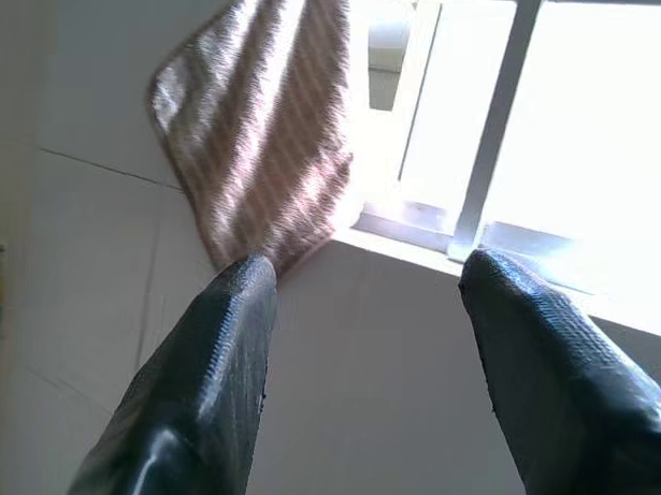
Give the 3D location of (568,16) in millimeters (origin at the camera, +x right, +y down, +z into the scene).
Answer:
(185, -180, 332)

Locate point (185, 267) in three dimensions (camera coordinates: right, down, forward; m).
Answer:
(-0.127, 0.018, 0.382)

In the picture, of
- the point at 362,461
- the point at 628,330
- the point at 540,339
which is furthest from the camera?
the point at 362,461

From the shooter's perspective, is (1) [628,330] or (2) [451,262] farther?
(2) [451,262]

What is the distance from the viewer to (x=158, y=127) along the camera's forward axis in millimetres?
353

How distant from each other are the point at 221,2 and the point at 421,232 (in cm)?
25.0

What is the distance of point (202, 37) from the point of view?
0.340m

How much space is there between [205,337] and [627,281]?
379 millimetres

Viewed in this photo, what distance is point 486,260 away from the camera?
92 mm

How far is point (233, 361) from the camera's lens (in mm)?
65

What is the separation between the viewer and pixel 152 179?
38.7cm

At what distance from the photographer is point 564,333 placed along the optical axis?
65mm

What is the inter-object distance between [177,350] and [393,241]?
0.330m

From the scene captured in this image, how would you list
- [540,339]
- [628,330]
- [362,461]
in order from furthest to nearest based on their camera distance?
[362,461] > [628,330] > [540,339]

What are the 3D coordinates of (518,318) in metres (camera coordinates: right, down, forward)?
(0.031, 0.012, 0.073)

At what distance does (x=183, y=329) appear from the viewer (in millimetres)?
68

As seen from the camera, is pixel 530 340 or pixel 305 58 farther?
pixel 305 58

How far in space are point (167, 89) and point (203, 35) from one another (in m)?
0.051

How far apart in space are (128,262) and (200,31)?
0.216m

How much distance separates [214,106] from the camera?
0.343 m

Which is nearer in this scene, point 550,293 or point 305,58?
point 550,293

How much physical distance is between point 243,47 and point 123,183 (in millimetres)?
170

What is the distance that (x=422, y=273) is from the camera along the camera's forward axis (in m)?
0.306
